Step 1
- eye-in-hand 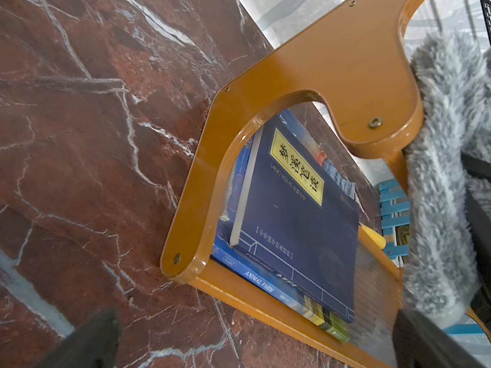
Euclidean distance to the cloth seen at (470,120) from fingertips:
15 centimeters
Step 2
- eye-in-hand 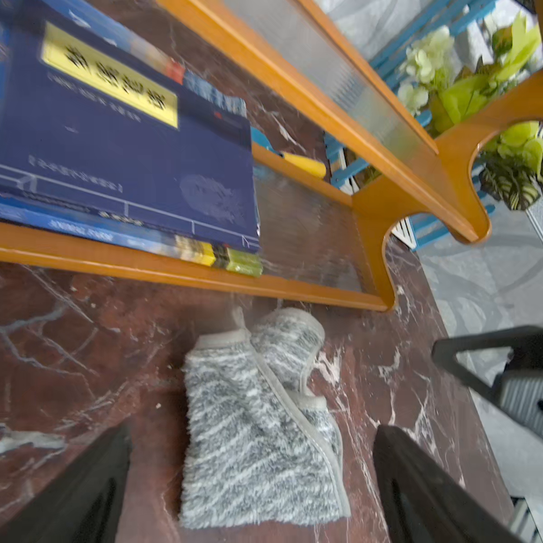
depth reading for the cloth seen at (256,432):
21 centimeters
